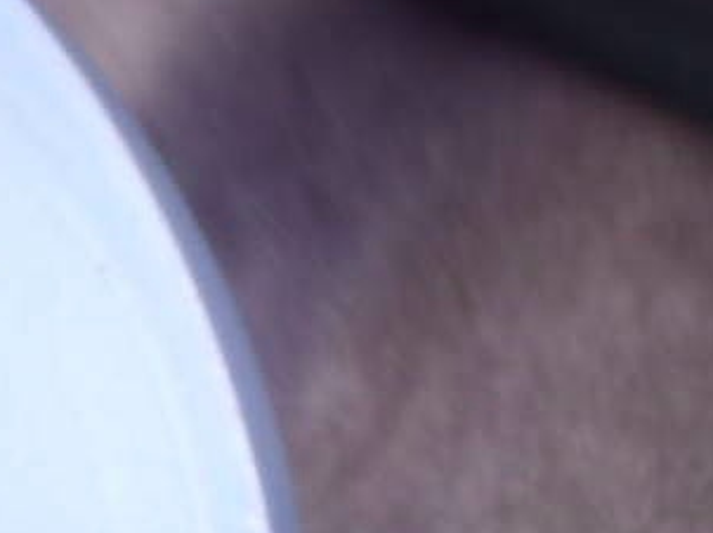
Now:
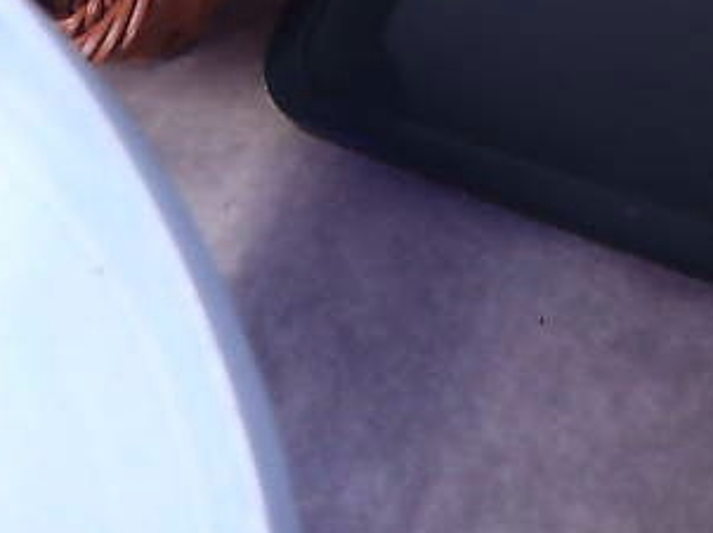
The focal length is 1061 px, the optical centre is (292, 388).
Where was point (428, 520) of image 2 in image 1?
[406, 430]
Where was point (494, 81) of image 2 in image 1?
out of view
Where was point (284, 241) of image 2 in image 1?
[246, 73]
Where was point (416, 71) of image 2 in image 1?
out of view
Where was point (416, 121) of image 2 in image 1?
out of view
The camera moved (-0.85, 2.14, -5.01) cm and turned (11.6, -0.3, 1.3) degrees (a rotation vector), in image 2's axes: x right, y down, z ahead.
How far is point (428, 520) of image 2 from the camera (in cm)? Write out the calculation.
In image 1: (406, 430)
Lens distortion: small
With the camera's turn undone = (406, 430) rotated by (-11.6, 0.3, -1.3) degrees = (418, 647)
Parallax in y = 647 - 520 = 127 px
Pixels from centre = 647 - 388 = 259 px
Depth = (focal length * move down - pixels from centre * move ahead) / parallax = (1061 * 2.14 - 259 * (-5.01)) / 127 = (2270.54 - (-1297.59)) / 127 = 3568.13 / 127 = 28.1 cm
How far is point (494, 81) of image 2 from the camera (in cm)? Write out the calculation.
In image 1: out of view, so can't triangulate
Depth by eye ~ 29.5 cm
